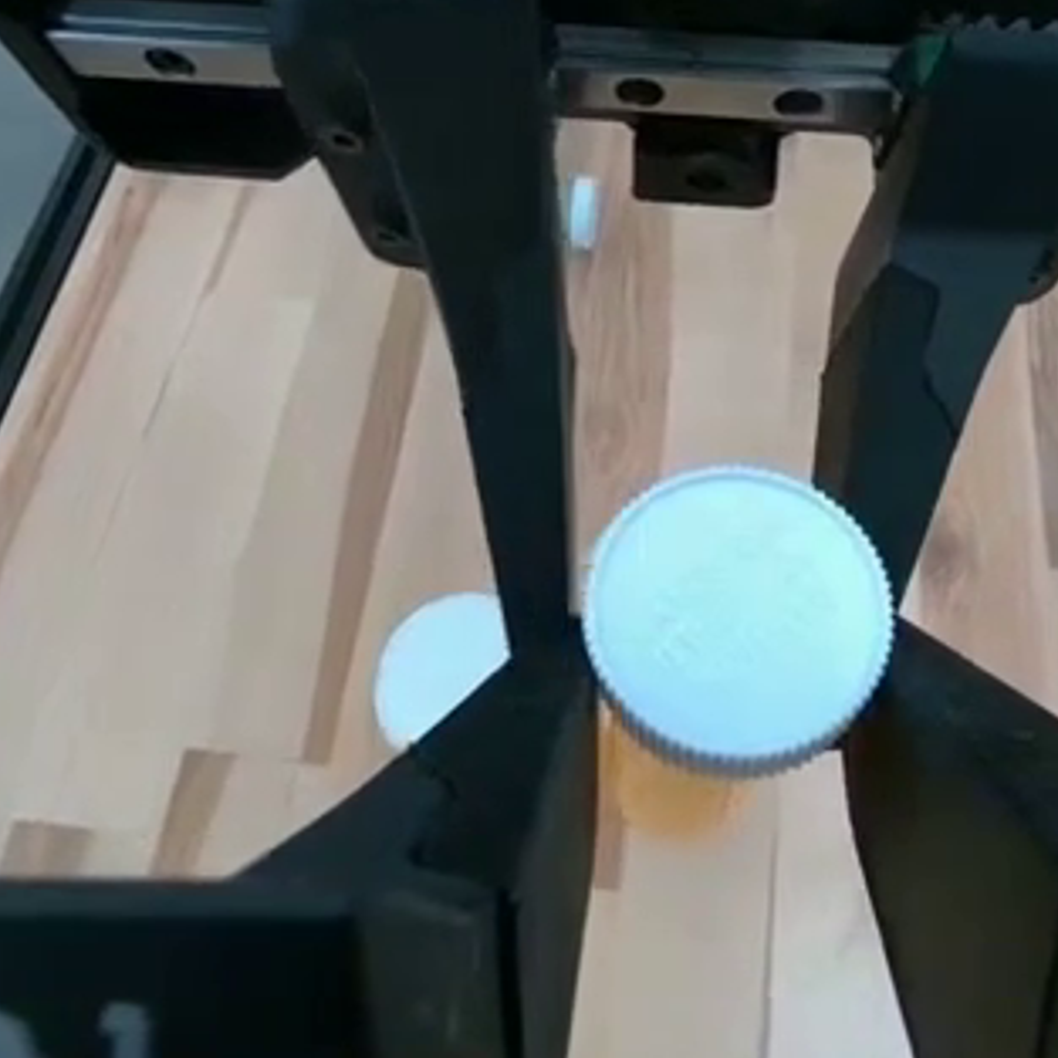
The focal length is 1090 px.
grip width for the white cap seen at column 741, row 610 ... 2.6 cm
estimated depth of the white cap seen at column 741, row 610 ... 9.1 cm
